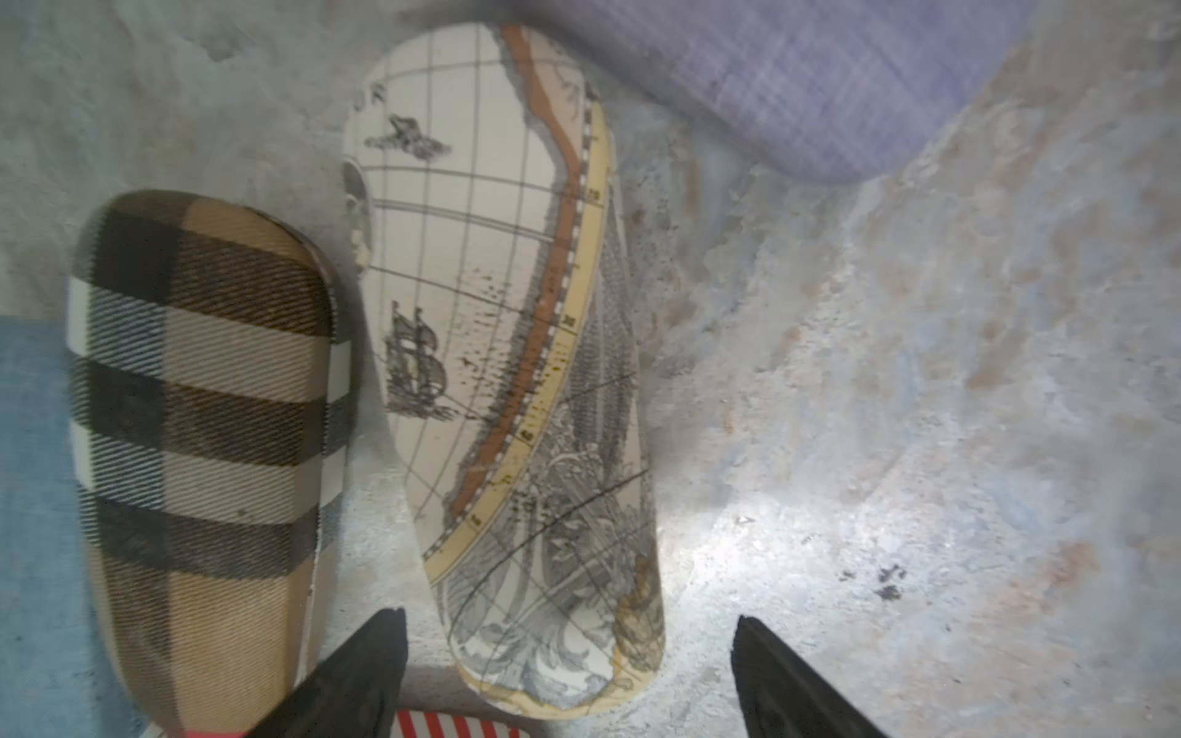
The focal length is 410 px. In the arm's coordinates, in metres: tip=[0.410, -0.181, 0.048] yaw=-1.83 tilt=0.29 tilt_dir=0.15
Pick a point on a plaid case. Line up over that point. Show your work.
Plaid case: at (205, 415)
Spot straight below the gripper: (574, 620)
Error right in the image ≈ -0.087 m
Error up in the image ≈ 0.043 m
Image right, in the arm's axes = (cos(yaw), sin(yaw)) = (cos(-1.83), sin(-1.83)) = (-0.256, -0.967)
Image up, in the arm's axes = (-sin(yaw), cos(yaw)) = (0.967, -0.256)
Move = error right * image right + error up * image up = -0.087 * (-0.256, -0.967) + 0.043 * (0.967, -0.256) = (0.064, 0.073) m
Goal = tip + move = (0.410, -0.181) + (0.064, 0.073) = (0.474, -0.108) m
Distance to move = sqrt(0.064^2 + 0.073^2) = 0.097 m
Lined up to begin with (within 0.02 m)? 0.097 >= 0.02, so no
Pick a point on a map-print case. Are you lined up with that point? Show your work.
Map-print case: at (499, 318)
Spot straight below the gripper: (574, 620)
Error right in the image ≈ -0.013 m
Error up in the image ≈ 0.065 m
Image right, in the arm's axes = (cos(yaw), sin(yaw)) = (cos(-1.83), sin(-1.83)) = (-0.256, -0.967)
Image up, in the arm's axes = (-sin(yaw), cos(yaw)) = (0.967, -0.256)
Move = error right * image right + error up * image up = -0.013 * (-0.256, -0.967) + 0.065 * (0.967, -0.256) = (0.066, -0.004) m
Goal = tip + move = (0.410, -0.181) + (0.066, -0.004) = (0.476, -0.185) m
Distance to move = sqrt(0.066^2 + (-0.004)^2) = 0.066 m
Lined up (within 0.02 m)? 0.066 >= 0.02, so no
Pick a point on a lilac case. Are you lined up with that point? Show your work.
Lilac case: at (798, 83)
Spot straight below the gripper: (574, 620)
Error right in the image ≈ 0.044 m
Error up in the image ≈ 0.107 m
Image right, in the arm's axes = (cos(yaw), sin(yaw)) = (cos(-1.83), sin(-1.83)) = (-0.256, -0.967)
Image up, in the arm's axes = (-sin(yaw), cos(yaw)) = (0.967, -0.256)
Move = error right * image right + error up * image up = 0.044 * (-0.256, -0.967) + 0.107 * (0.967, -0.256) = (0.092, -0.070) m
Goal = tip + move = (0.410, -0.181) + (0.092, -0.070) = (0.502, -0.251) m
Distance to move = sqrt(0.092^2 + (-0.070)^2) = 0.116 m
Lined up (within 0.02 m)? 0.116 >= 0.02, so no
